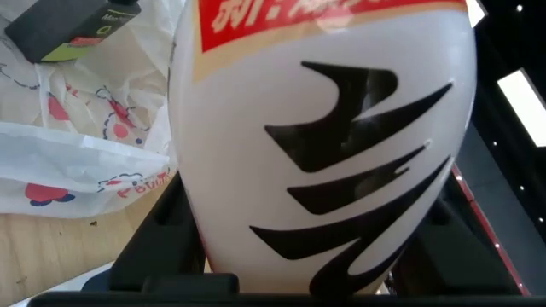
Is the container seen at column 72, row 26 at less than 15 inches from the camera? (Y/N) Y
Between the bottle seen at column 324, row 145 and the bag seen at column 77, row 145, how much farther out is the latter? By about 5.9 inches.
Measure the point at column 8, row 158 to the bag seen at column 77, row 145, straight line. About 1.6 inches.
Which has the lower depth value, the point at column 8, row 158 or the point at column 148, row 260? The point at column 148, row 260 sits closer.
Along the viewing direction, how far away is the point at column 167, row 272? Its depth is about 2.6 inches.
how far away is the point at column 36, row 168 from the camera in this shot 7.2 inches or so.
